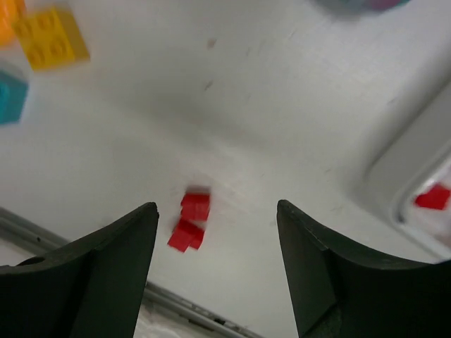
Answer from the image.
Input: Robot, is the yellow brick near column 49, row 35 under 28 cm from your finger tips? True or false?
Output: True.
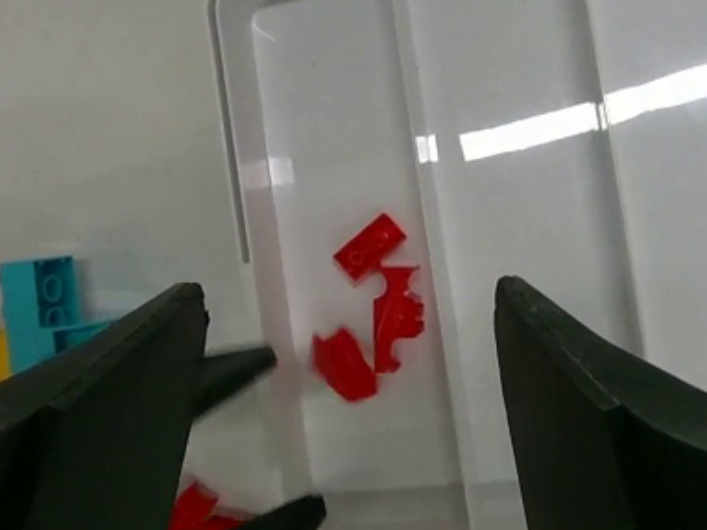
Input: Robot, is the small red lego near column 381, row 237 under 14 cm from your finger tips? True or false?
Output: False.
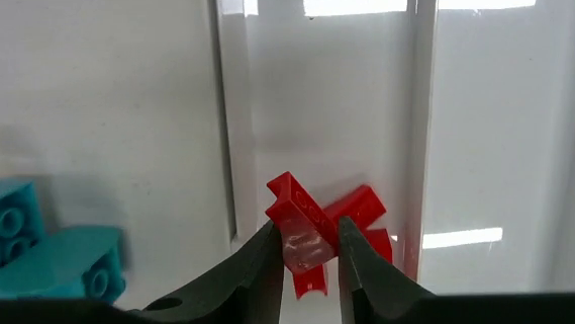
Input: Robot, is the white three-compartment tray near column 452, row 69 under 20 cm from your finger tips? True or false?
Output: True.
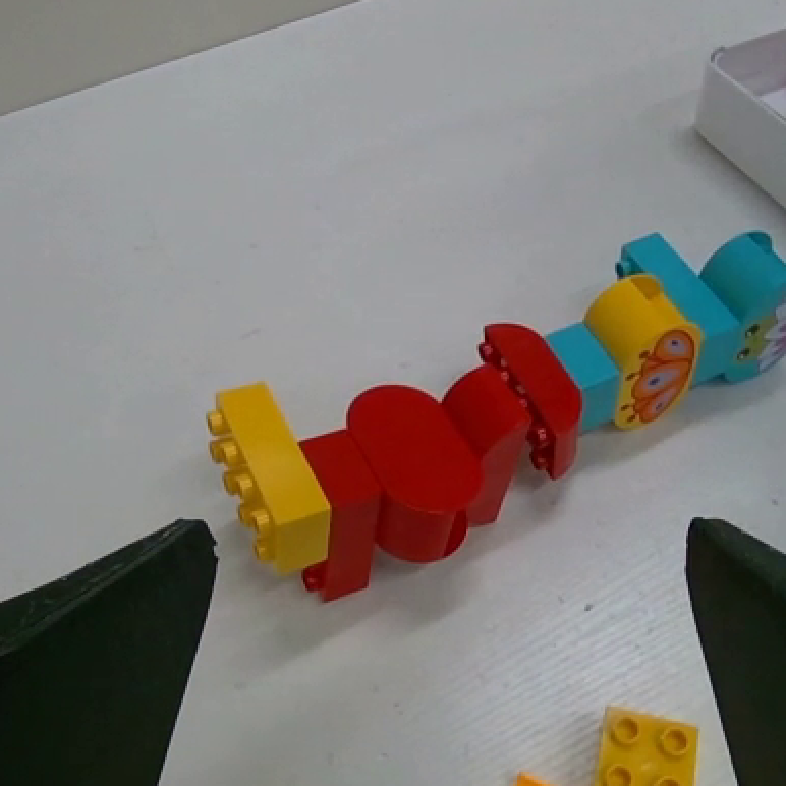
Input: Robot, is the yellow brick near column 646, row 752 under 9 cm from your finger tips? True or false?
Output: False.
